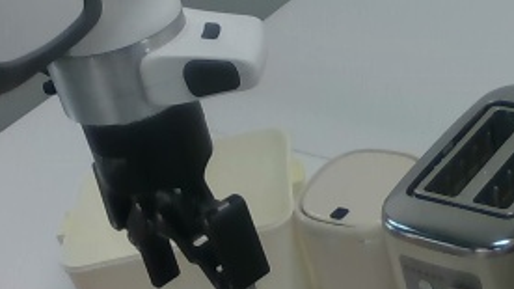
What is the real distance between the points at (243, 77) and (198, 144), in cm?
6.6
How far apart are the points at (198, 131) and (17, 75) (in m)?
0.142
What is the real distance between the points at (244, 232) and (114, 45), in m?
0.142
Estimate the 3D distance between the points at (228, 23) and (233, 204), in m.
0.111
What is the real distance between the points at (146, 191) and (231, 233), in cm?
5.9
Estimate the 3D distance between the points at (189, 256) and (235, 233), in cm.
4.4
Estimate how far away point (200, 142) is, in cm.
70.6
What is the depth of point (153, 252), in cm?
80.1
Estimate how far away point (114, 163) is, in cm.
68.9
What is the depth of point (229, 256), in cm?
69.6
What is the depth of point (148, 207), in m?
0.742
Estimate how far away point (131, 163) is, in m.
0.686
